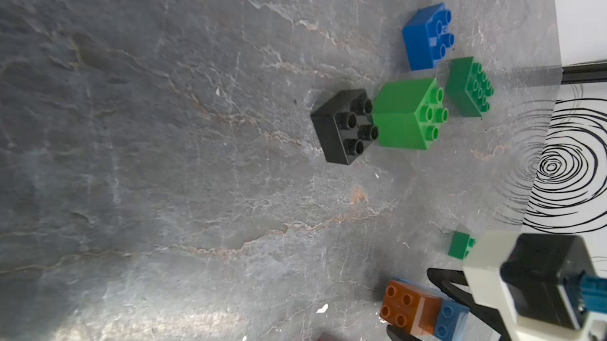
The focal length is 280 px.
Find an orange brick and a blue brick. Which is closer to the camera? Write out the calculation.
Orange brick: at (411, 306), depth ≈ 23.7 cm
Blue brick: at (428, 37), depth ≈ 20.6 cm
Comparison: 20.6 < 23.7
Closer to the camera: blue brick
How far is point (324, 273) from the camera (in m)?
0.203
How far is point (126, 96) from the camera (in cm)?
10.6
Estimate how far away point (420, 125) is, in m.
0.184
